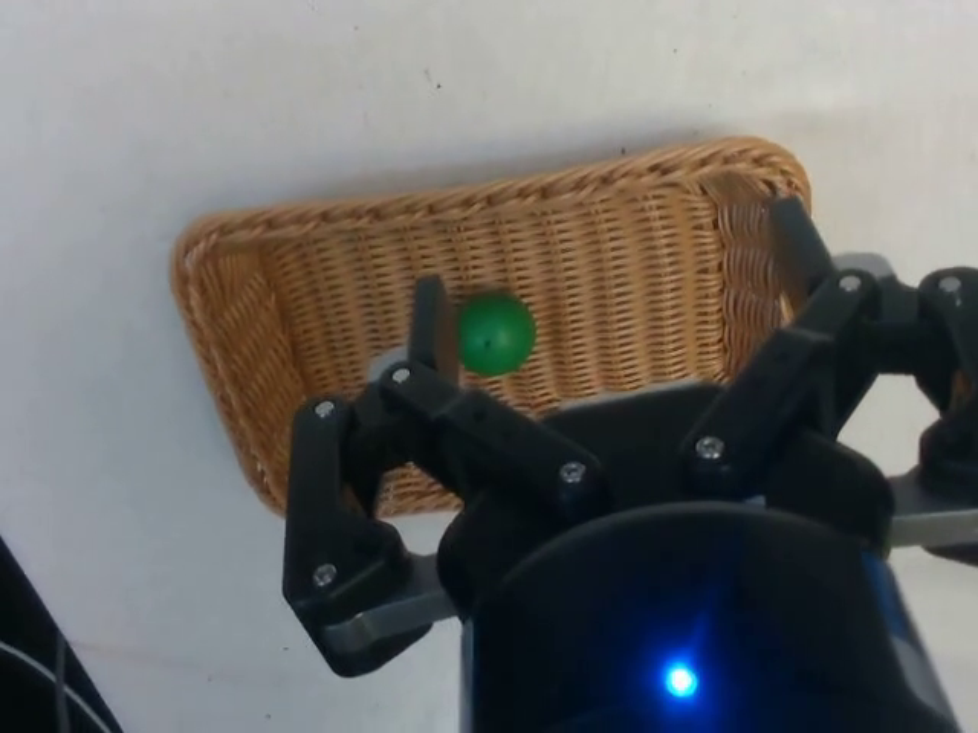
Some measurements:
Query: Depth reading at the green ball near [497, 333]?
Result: 47.0 cm.
